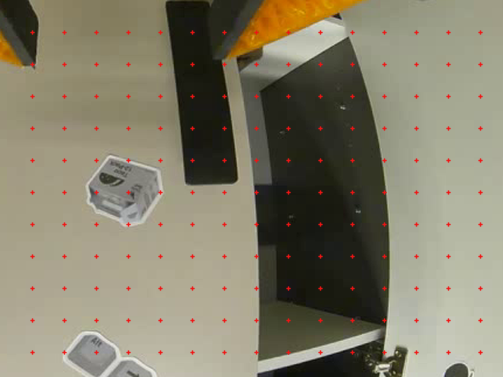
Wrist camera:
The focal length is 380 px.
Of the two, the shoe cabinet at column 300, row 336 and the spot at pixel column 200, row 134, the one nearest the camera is the spot at pixel column 200, row 134.
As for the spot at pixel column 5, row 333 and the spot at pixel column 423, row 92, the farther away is the spot at pixel column 423, row 92.
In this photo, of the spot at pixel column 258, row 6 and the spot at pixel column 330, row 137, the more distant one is the spot at pixel column 330, row 137.
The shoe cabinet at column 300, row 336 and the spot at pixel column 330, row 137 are 31.1 cm apart.
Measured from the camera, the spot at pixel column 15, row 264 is 21.0 cm away.
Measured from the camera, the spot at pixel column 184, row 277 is 25.9 cm away.
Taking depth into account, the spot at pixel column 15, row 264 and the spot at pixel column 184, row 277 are 12.2 cm apart.
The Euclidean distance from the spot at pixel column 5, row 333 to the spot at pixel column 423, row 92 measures 47.4 cm.
